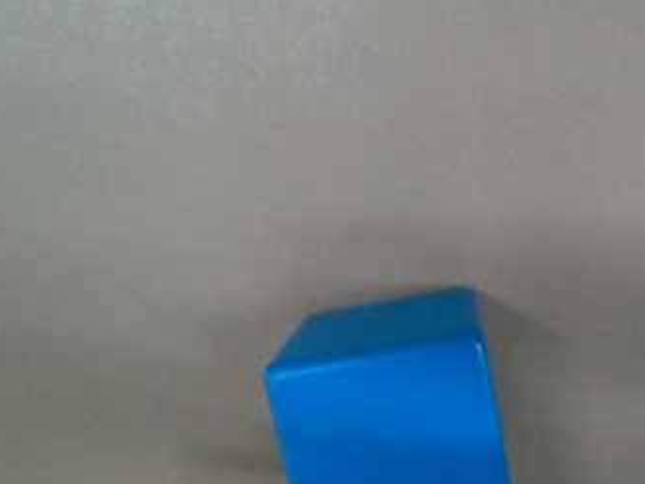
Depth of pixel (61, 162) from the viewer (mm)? 213 millimetres
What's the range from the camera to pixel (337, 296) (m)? 0.206 metres
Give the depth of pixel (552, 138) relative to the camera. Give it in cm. 18.9 centimetres
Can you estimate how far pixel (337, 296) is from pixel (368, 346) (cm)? 4.1 centimetres
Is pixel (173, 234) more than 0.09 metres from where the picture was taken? yes
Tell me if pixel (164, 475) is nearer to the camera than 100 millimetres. no
